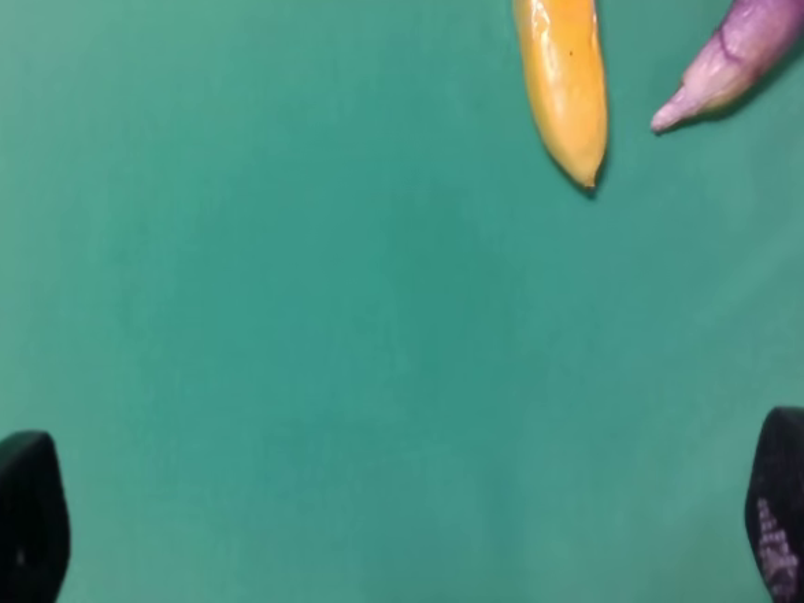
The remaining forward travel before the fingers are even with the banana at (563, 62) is 259 millimetres.
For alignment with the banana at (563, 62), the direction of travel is right.
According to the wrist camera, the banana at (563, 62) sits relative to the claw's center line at 22 millimetres up.
